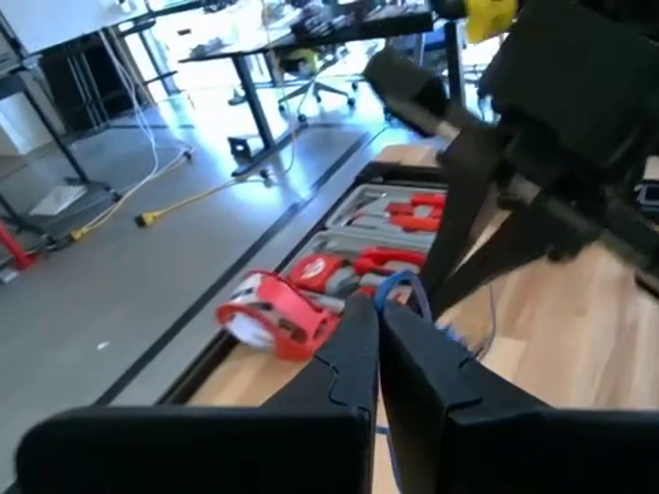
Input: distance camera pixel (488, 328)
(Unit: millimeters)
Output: Around 472 millimeters.
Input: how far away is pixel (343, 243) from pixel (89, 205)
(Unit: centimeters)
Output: Around 303.2 centimeters.
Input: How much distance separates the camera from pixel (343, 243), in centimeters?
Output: Around 62.5 centimeters.
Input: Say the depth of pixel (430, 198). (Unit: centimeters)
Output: Around 66.0 centimeters.
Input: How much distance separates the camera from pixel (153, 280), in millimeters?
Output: Around 2237 millimeters.
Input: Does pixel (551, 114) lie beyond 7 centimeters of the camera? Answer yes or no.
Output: Yes.
